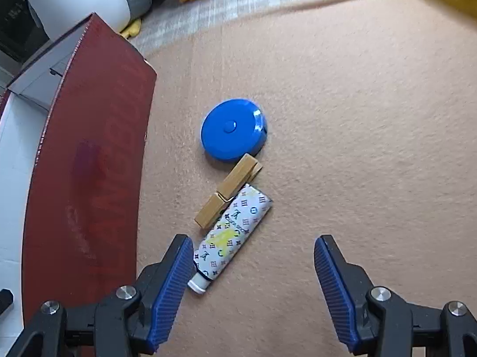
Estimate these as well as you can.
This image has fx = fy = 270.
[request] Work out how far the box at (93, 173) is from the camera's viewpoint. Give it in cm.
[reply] 17.2 centimeters
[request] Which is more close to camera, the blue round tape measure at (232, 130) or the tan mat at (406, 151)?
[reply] the tan mat
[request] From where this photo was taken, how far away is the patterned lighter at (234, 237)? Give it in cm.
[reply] 17.3 centimeters
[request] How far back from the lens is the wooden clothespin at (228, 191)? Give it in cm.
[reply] 18.2 centimeters
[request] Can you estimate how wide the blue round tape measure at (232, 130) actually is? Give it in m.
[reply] 0.051 meters
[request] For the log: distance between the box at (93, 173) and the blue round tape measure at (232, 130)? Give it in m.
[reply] 0.108 meters
